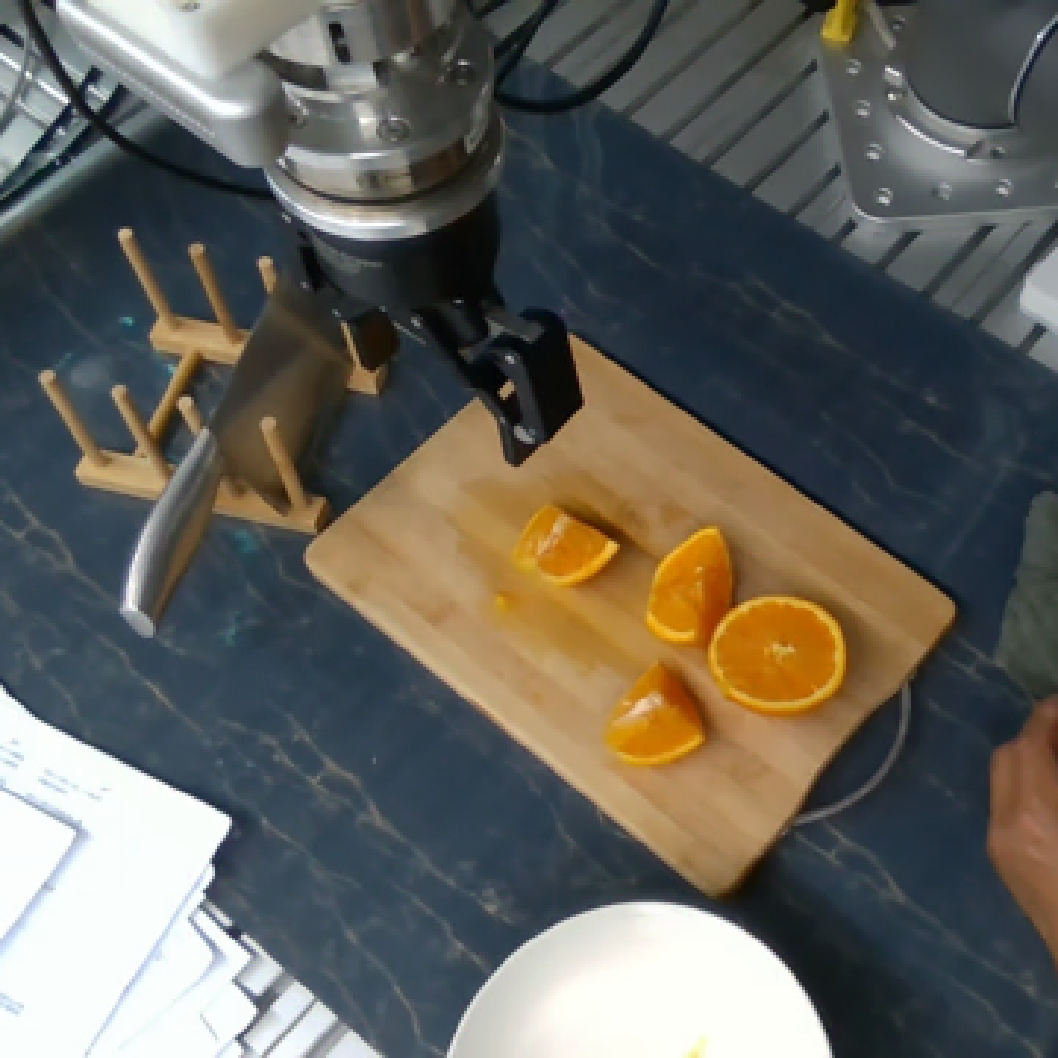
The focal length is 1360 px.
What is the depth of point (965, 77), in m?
0.954
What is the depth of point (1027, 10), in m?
0.900
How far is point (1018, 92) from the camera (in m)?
0.920
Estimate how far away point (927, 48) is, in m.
0.967
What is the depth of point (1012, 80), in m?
0.919
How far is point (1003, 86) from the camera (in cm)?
92.8
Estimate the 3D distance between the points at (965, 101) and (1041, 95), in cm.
8.0
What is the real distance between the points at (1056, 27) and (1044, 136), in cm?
7.1
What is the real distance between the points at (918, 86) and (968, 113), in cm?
4.5
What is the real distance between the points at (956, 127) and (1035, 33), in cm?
10.9
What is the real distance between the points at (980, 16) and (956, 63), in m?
0.043
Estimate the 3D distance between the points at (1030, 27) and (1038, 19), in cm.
0.8
